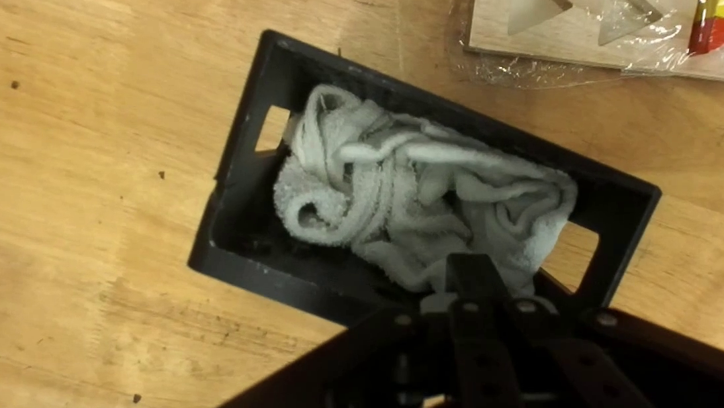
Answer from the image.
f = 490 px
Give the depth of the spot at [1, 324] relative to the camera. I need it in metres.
0.305
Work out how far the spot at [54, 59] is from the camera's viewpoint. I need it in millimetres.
281
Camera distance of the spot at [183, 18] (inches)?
10.8
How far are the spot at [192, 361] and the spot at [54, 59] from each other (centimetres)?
19.1
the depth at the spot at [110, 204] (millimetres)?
292
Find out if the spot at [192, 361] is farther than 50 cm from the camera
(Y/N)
N.
